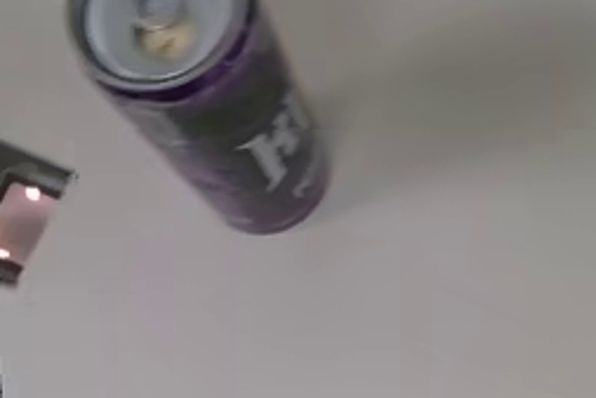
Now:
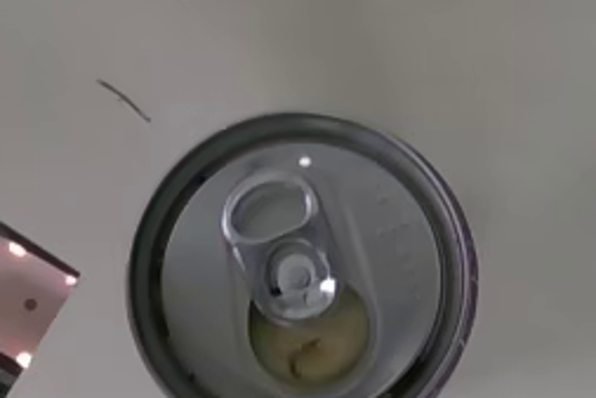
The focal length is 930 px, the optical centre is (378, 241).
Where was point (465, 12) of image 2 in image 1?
out of view
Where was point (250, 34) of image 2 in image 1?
hidden
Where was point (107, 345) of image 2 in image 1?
[98, 227]
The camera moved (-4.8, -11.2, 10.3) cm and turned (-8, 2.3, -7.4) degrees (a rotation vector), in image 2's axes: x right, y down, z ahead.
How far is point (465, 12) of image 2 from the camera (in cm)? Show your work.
Match in image 1: out of view, so can't triangulate
Depth by eye: about 30.3 cm
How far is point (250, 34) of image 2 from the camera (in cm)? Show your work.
Match in image 1: hidden, so can't triangulate
Depth by eye: about 30.5 cm
